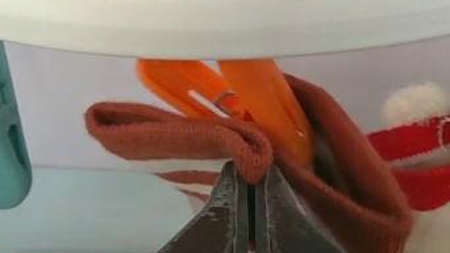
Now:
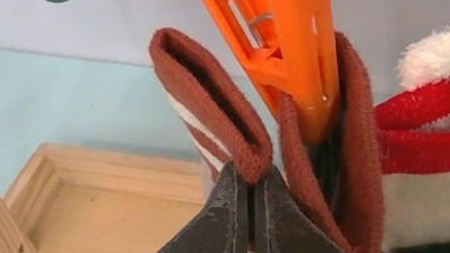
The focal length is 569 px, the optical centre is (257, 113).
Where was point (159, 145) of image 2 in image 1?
[95, 248]
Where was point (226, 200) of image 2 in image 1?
on the gripper
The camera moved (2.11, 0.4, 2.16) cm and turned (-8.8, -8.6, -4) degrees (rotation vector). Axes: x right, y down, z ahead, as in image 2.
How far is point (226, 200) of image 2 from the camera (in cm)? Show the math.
Same point in image 1: it moves with the camera, so can't triangulate
Depth ≈ 11.3 cm
